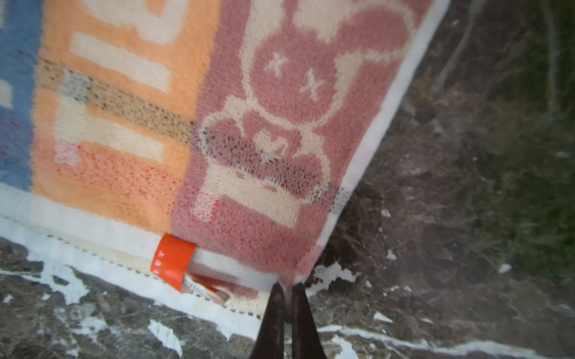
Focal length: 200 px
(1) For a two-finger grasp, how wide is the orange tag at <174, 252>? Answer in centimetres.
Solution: 1.4 cm
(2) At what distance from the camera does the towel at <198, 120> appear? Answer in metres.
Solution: 0.078 m
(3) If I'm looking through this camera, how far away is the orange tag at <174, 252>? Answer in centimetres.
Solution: 8.7 cm
